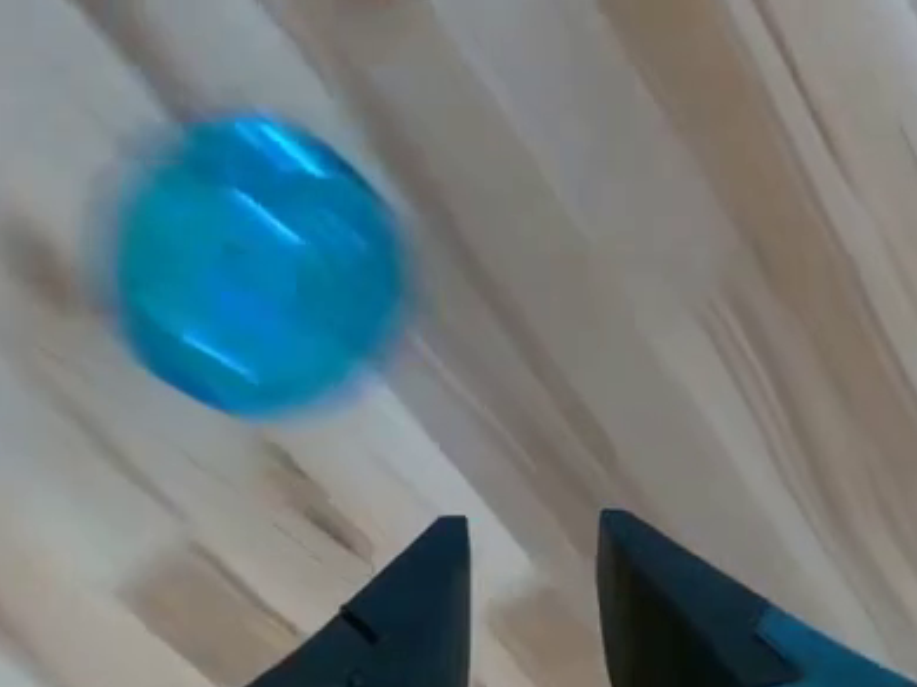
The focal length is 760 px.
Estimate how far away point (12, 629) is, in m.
0.29
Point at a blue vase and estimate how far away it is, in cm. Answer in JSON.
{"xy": [262, 248], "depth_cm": 17.1}
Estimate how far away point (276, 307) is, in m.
0.17
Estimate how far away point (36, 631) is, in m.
0.29
